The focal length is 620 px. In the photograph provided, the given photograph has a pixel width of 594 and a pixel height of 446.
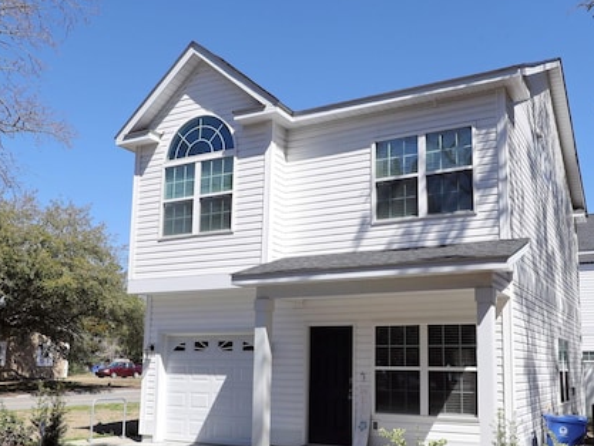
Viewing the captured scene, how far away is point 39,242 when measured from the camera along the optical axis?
3140cm

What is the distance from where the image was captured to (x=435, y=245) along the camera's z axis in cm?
1043

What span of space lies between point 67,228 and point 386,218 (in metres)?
26.6

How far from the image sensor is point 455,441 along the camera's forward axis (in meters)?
9.96

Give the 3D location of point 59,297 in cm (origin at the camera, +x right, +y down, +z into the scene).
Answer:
(-1149, 361, 3060)

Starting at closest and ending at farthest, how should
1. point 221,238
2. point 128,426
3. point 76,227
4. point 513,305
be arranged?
point 513,305 < point 221,238 < point 128,426 < point 76,227

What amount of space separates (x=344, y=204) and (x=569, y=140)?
894 cm

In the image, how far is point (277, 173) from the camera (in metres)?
12.2

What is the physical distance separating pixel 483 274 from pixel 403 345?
267cm

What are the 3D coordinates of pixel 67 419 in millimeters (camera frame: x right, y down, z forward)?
(-6788, 5844, 18552)

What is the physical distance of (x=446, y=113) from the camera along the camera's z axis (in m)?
10.9

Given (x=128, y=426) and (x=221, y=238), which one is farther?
(x=128, y=426)

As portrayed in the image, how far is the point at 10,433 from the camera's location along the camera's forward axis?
12.3 meters

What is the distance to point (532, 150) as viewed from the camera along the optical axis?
1270cm

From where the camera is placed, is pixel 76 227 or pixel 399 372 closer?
pixel 399 372

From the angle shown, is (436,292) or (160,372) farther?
(160,372)

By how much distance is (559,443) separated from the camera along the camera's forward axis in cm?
885

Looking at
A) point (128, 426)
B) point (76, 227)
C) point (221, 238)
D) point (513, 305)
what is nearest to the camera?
point (513, 305)

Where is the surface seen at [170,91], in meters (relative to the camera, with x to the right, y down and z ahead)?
(-2.68, -2.77, 13.47)

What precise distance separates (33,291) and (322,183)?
22826 millimetres

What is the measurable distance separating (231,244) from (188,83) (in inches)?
149

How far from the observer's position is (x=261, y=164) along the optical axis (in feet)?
39.8

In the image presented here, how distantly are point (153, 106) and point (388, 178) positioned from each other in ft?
18.1
